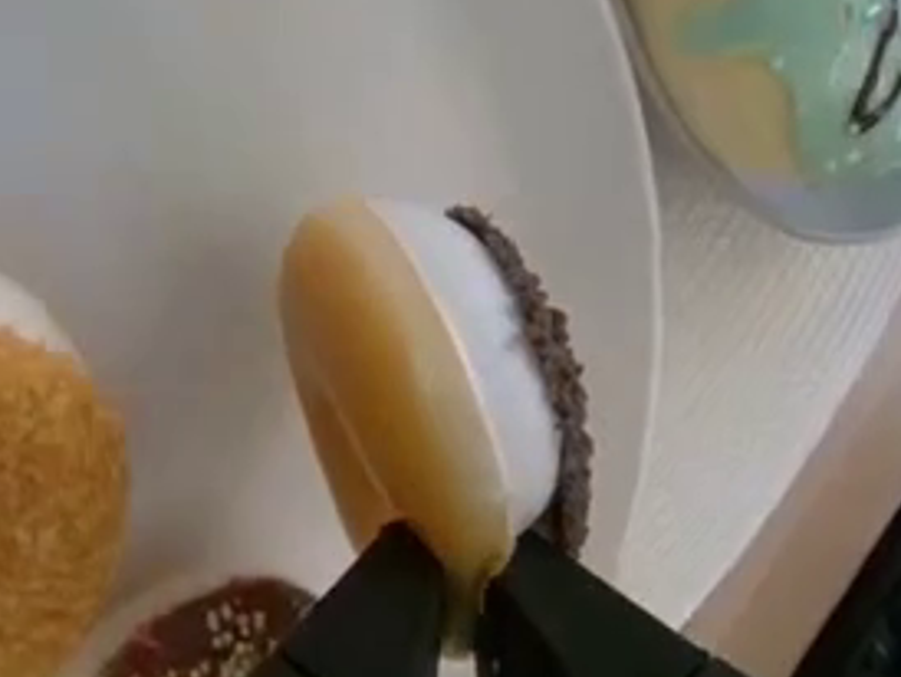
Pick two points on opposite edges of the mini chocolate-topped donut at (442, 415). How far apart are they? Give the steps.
True size ≈ 2.9 cm
Edges: (316, 454), (581, 366)
Size in the image = √((581 - 316)² + (454 - 366)²) = 279 px
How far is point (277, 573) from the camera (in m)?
0.142
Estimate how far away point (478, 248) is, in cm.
10.9
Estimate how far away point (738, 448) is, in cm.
22.2
